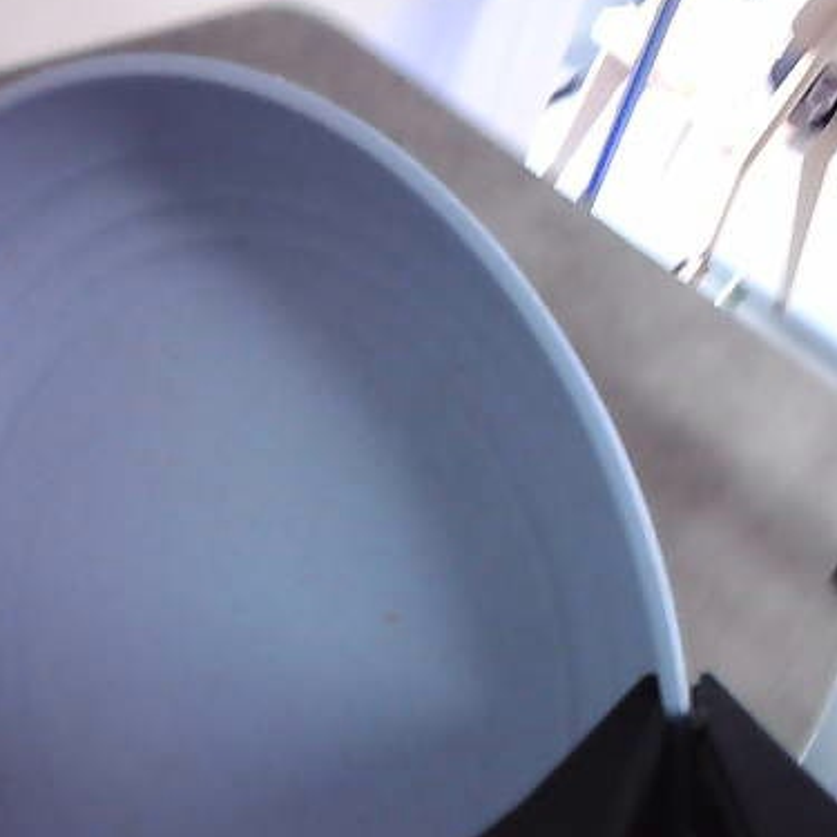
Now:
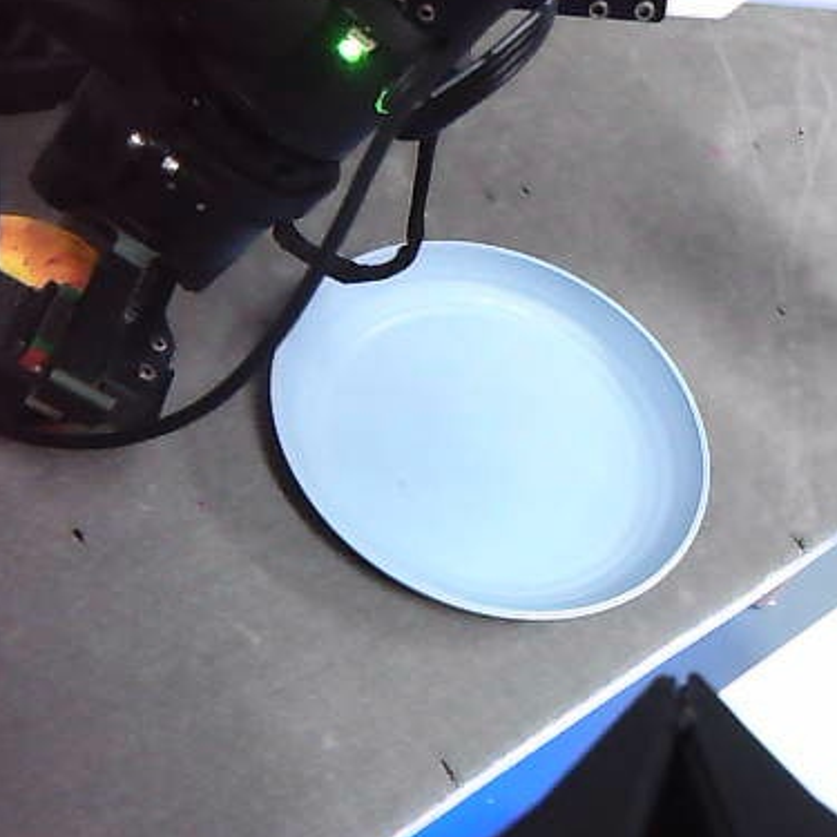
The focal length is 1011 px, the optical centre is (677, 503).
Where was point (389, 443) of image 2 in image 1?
out of view
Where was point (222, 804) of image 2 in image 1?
out of view
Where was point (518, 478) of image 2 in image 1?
out of view
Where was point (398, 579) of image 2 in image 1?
out of view
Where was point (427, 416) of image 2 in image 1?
out of view
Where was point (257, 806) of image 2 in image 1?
out of view
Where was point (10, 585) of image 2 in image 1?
out of view
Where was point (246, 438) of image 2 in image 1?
out of view
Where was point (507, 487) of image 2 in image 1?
out of view
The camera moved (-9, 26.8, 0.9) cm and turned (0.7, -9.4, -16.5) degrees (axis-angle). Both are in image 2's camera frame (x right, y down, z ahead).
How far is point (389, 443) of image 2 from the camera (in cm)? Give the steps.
In image 1: out of view, so can't triangulate
Depth by eye ≈ 43.3 cm
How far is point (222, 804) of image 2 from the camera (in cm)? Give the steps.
In image 1: out of view, so can't triangulate
Depth by eye ≈ 34.2 cm
